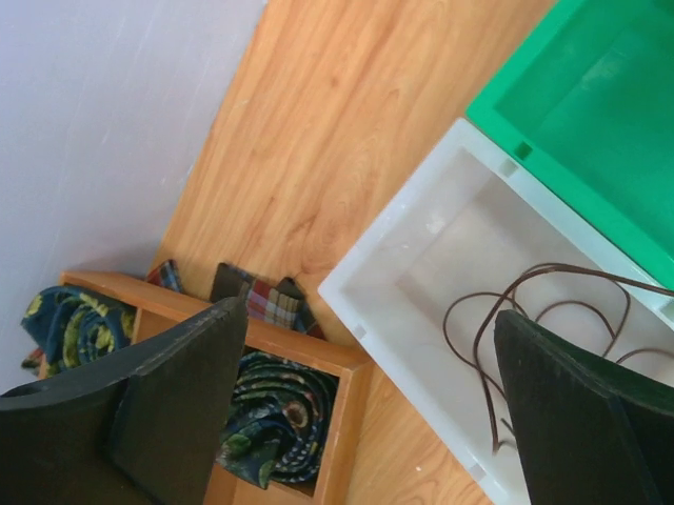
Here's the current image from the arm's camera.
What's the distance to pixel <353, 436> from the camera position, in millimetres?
Approximately 311 millimetres.
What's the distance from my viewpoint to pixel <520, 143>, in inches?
It's roughly 7.9 inches from the lens.
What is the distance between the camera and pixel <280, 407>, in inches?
The depth is 11.3 inches.
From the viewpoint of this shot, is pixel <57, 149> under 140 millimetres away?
no
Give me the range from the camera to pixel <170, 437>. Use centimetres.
Roughly 9.8 centimetres.
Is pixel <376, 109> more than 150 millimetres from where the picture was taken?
yes
